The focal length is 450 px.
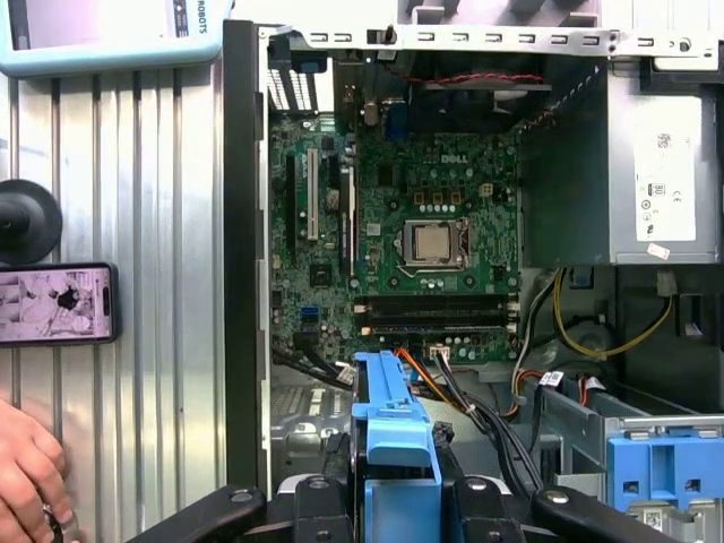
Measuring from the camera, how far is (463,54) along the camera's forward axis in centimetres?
29.0

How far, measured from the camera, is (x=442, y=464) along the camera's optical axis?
13.3cm

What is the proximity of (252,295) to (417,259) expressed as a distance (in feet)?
0.657

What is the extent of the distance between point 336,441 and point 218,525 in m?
0.056

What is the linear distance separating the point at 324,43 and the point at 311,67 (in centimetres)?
3.1

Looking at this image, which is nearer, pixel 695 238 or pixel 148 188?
pixel 695 238

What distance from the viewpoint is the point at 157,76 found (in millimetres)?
445

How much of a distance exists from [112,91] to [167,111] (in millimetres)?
59

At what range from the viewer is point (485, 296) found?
437 millimetres

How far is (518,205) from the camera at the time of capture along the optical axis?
0.454 m

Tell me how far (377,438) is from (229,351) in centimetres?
17.1

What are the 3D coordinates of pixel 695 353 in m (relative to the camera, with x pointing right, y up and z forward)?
(0.261, -0.060, 0.347)

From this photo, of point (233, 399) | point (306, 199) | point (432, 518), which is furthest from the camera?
point (306, 199)

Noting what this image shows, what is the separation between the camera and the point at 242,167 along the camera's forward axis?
0.278 meters

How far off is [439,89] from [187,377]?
350mm

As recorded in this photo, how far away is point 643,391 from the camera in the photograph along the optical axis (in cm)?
38.2

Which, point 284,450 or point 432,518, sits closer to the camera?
point 432,518

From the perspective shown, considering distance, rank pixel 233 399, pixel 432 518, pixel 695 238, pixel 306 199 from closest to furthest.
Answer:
1. pixel 432 518
2. pixel 233 399
3. pixel 695 238
4. pixel 306 199

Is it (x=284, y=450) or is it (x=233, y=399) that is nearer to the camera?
(x=233, y=399)

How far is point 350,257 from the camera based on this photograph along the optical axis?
1.200ft

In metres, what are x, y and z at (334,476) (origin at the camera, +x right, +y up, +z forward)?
(-0.008, -0.054, 0.121)

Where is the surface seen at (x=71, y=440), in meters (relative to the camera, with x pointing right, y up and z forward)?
(-0.288, -0.163, 0.439)

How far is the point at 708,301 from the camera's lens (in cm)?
30.7
